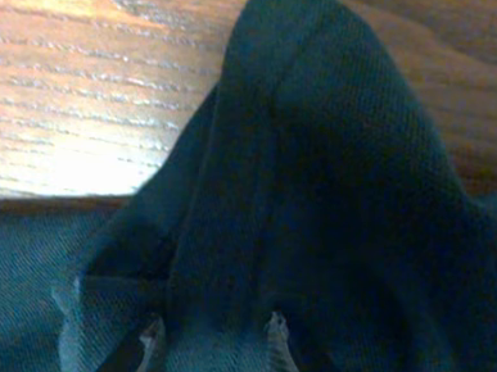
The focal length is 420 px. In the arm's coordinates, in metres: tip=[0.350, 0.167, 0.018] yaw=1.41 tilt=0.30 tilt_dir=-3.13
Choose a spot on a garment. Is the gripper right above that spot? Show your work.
Garment: at (303, 221)
Spot straight below the gripper: (215, 337)
Gap right in the picture ≈ 0.021 m
Gap up in the picture ≈ 0.026 m
Picture right, in the arm's axes = (cos(yaw), sin(yaw)) = (cos(1.41), sin(1.41)) = (0.160, 0.987)
Picture up, in the arm's axes = (-sin(yaw), cos(yaw)) = (-0.987, 0.160)
Move = gap right × picture right + gap up × picture up = 0.021 × (0.160, 0.987) + 0.026 × (-0.987, 0.160) = (-0.022, 0.025) m
Target = tip + move = (0.350, 0.167) + (-0.022, 0.025) = (0.328, 0.192) m
Distance to move = √((-0.022)² + 0.025²) = 0.033 m
Lined up (within 0.02 m)? 0.033 ≥ 0.02, so no
